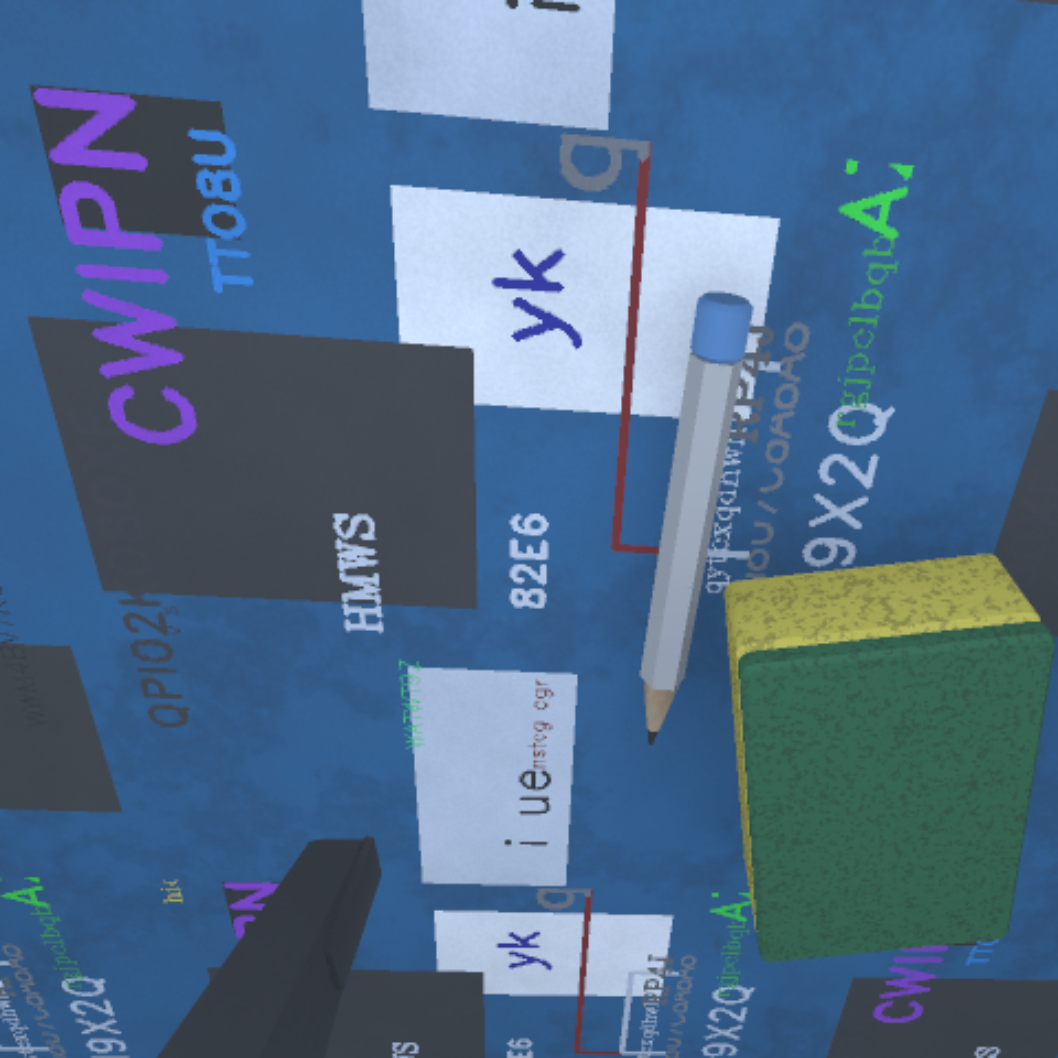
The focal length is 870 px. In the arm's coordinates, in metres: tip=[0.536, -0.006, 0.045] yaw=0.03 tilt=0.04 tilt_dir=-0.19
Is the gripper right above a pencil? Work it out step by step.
Pencil: pixel (693, 494)
Going straight down, the gripper lands at: (683, 546)
Gap right in the picture ≈ 0.001 m
Gap up in the picture ≈ 0.012 m
Picture right, in the arm's axes = (cos(yaw), sin(yaw)) = (cos(0.03), sin(0.03)) = (1.000, 0.030)
Picture up, in the arm's axes = (-sin(yaw), cos(yaw)) = (-0.030, 1.000)
Move = gap right * picture right + gap up * picture up = 0.001 * (1.000, 0.030) + 0.012 * (-0.030, 1.000) = (0.001, 0.012) m
New position = tip + move = (0.536, -0.006) + (0.001, 0.012) = (0.537, 0.006) m
Distance to move = sqrt(0.001^2 + 0.012^2) = 0.012 m
Lined up (within 0.02 m)? 0.012 < 0.02, so yes
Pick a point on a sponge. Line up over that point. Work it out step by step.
Sponge: pixel (884, 752)
Going straight down, the gripper lands at: (683, 546)
Gap right in the picture ≈ 0.042 m
Gap up in the picture ≈ -0.038 m
Picture right, in the arm's axes = (cos(yaw), sin(yaw)) = (cos(0.03), sin(0.03)) = (1.000, 0.030)
Picture up, in the arm's axes = (-sin(yaw), cos(yaw)) = (-0.030, 1.000)
Move = gap right * picture right + gap up * picture up = 0.042 * (1.000, 0.030) + (-0.038) * (-0.030, 1.000) = (0.043, -0.037) m
New position = tip + move = (0.536, -0.006) + (0.043, -0.037) = (0.579, -0.043) m
Distance to move = sqrt(0.043^2 + (-0.037)^2) = 0.057 m
Lined up to begin with (within 0.02 m)? 0.057 >= 0.02, so no
